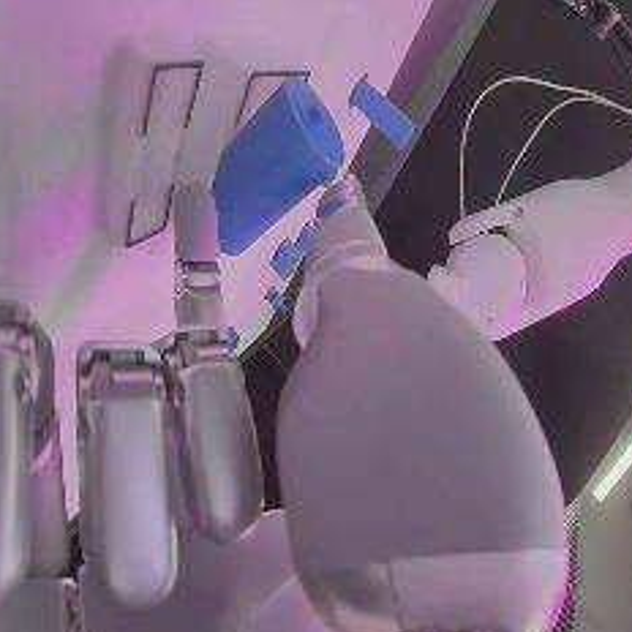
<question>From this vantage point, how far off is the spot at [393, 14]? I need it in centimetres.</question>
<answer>21.2 cm</answer>
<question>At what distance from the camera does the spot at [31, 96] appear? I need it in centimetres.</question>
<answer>6.3 cm</answer>
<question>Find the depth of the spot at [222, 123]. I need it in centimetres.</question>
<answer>12.0 cm</answer>
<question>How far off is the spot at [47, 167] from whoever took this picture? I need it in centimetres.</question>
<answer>7.8 cm</answer>
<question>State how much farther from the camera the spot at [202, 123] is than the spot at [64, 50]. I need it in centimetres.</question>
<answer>4.8 cm</answer>
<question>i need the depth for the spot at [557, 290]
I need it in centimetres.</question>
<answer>34.2 cm</answer>
